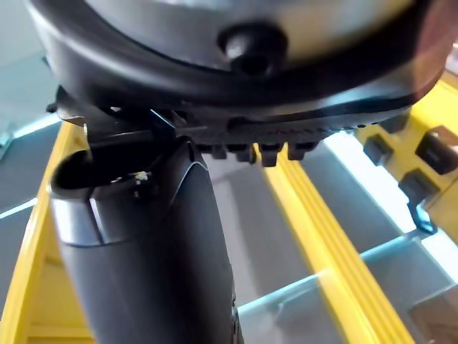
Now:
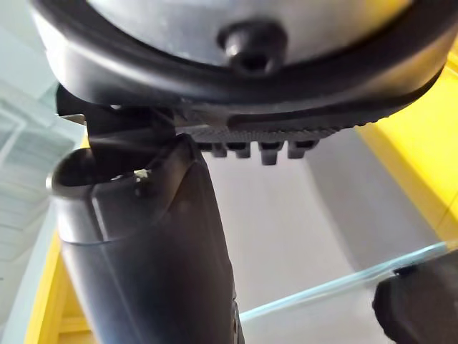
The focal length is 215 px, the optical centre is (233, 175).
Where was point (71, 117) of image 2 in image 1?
on the gripper
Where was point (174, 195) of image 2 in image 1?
on the gripper
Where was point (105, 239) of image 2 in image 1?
moved
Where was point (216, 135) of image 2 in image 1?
on the gripper
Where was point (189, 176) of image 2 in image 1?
on the gripper
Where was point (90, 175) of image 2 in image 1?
on the gripper
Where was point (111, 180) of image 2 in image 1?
on the gripper
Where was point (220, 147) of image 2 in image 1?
on the gripper
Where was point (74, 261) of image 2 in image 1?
on the gripper
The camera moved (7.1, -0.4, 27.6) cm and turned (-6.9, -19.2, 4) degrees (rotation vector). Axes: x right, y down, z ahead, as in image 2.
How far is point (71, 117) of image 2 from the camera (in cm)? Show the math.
Match in image 1: it moves with the camera, so can't triangulate
Estimated depth ≈ 7.3 cm
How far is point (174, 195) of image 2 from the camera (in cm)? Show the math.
Match in image 1: it moves with the camera, so can't triangulate
Estimated depth ≈ 6.1 cm
